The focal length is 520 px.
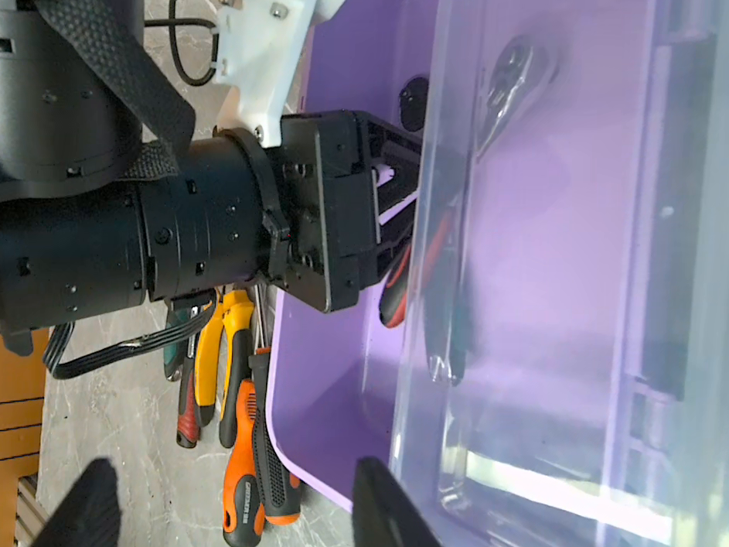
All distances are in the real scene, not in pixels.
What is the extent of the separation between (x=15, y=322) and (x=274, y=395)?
0.509 feet

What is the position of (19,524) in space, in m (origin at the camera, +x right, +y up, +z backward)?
(-0.480, -0.331, -0.689)

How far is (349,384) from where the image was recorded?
0.328 m

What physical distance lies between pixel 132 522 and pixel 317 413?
316mm

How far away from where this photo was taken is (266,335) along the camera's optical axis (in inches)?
15.31

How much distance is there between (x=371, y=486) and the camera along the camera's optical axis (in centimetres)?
9.3

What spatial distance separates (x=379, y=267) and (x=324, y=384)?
0.124 meters

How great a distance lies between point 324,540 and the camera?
35.7 cm

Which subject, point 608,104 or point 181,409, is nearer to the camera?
point 608,104

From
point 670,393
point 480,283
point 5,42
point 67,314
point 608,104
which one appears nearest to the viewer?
point 5,42

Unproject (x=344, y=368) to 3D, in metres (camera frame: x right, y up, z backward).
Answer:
(-0.015, -0.051, -0.324)

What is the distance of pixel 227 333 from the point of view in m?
0.388

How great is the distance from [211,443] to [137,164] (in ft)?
1.045

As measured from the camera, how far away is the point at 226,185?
181 mm

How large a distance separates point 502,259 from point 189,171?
0.169m

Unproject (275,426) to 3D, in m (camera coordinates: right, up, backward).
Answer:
(-0.049, -0.073, -0.283)

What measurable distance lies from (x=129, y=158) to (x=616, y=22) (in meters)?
0.222

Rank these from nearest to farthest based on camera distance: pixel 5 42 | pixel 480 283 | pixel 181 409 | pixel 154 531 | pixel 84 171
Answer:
pixel 5 42, pixel 84 171, pixel 480 283, pixel 181 409, pixel 154 531

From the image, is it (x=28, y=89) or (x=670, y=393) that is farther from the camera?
(x=670, y=393)

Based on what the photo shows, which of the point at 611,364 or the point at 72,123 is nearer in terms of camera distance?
the point at 72,123

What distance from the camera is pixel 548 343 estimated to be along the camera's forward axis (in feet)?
0.896

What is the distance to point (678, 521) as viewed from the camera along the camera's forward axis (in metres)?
0.191

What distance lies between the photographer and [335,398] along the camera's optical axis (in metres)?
0.319
